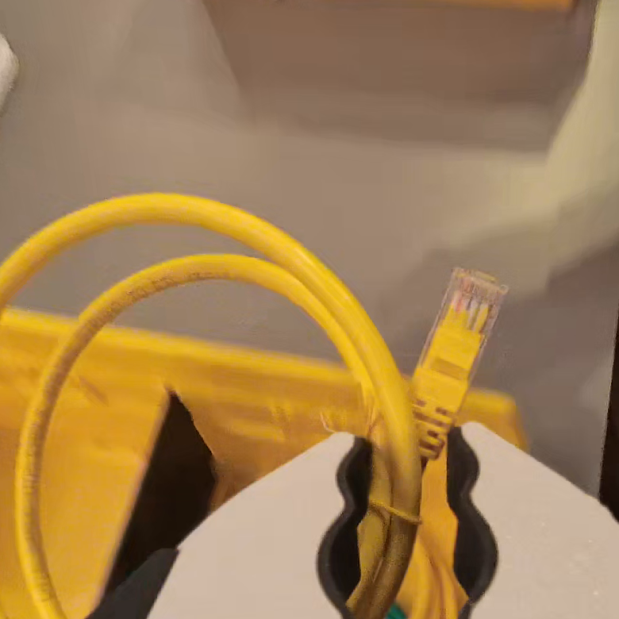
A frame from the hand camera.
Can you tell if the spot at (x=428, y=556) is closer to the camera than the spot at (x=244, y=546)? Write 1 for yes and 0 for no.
0

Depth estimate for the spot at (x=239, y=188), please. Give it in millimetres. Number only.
433

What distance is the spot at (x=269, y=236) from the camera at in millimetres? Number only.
147

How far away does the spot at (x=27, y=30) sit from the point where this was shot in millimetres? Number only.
544

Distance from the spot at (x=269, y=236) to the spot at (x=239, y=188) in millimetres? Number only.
292

